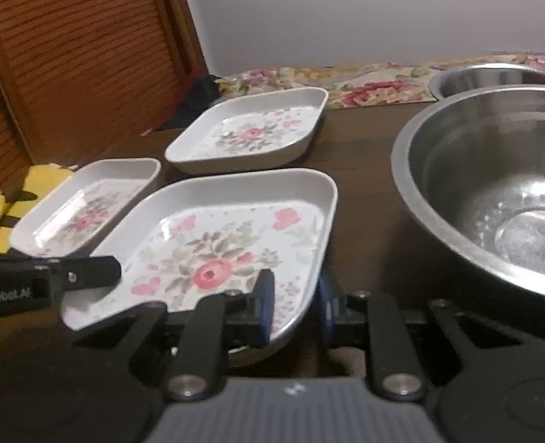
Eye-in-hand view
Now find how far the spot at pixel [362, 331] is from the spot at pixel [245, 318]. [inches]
The distance is about 1.2 inches.
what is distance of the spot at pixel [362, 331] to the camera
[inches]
Roughly 3.7 inches from the viewpoint.
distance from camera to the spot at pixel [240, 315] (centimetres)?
It's roughly 9.9 centimetres from the lens.
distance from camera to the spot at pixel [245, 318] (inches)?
3.8 inches.
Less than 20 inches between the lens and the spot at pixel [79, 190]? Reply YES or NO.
YES.
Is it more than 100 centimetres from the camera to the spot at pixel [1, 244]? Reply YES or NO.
NO.
